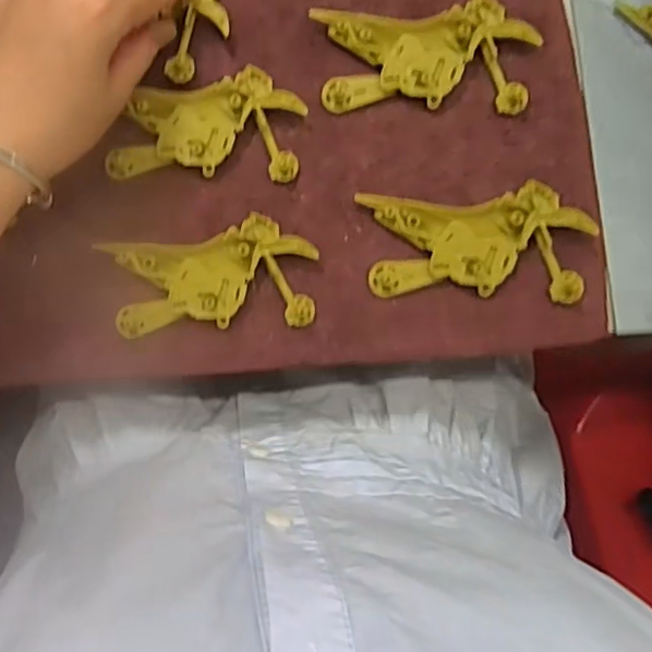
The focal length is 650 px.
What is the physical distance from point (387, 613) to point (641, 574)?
50.2 cm

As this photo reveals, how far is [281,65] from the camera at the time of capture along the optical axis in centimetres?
32.1

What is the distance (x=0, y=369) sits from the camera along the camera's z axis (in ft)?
1.000

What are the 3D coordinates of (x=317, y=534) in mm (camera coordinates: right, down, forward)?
(-7, 80, 269)

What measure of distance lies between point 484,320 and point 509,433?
14.8cm

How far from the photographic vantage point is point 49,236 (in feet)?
1.018

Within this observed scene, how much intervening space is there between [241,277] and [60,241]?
0.096m

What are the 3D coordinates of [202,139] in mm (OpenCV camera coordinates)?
(-62, -94, 308)

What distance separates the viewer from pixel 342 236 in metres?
0.329

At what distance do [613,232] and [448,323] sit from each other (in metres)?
0.094

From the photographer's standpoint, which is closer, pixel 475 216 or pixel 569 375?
pixel 475 216

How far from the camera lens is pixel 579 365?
2.133ft

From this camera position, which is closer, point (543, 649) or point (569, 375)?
point (543, 649)

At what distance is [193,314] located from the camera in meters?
0.313

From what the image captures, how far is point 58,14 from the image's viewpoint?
231 millimetres

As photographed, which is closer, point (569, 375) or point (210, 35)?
point (210, 35)

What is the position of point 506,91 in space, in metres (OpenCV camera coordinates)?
(0.085, -0.118, 0.332)

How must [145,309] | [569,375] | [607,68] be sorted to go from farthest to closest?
[569,375], [607,68], [145,309]

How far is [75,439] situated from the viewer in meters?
0.367

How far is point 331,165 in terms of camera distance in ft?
1.072

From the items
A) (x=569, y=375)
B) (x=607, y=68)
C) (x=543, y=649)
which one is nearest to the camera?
(x=543, y=649)

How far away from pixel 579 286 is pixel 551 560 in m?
0.127

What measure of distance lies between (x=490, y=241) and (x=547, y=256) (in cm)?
2.9
